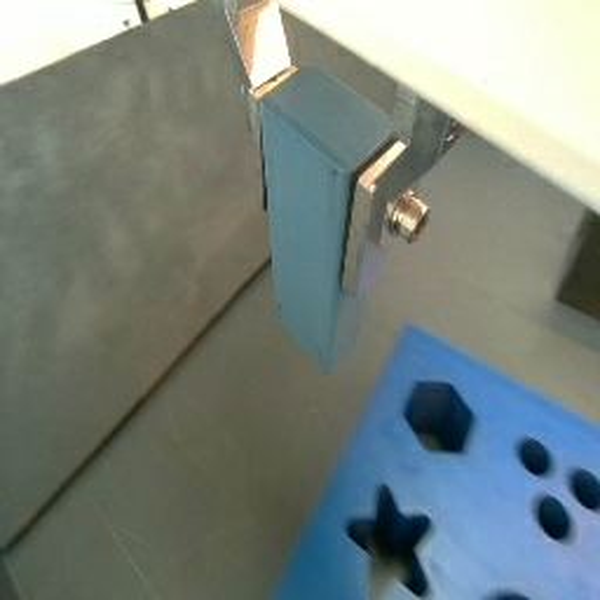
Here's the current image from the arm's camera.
Q: How much distance separates the camera from pixel (162, 92) in mm? Return JSON.
A: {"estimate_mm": 345}
Q: Camera distance of pixel (512, 80) in mm? Return JSON.
A: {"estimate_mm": 67}
Q: How far back from pixel (399, 434) is pixel (298, 383) along the optical axis in mm? Return JSON.
A: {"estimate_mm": 87}
Q: How far back from the lens is pixel (221, 127) in mm? Return JSON.
A: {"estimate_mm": 376}
Q: Which has the lower depth value, pixel (444, 547) or pixel (469, 408)? Return JSON.
A: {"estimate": "pixel (444, 547)"}
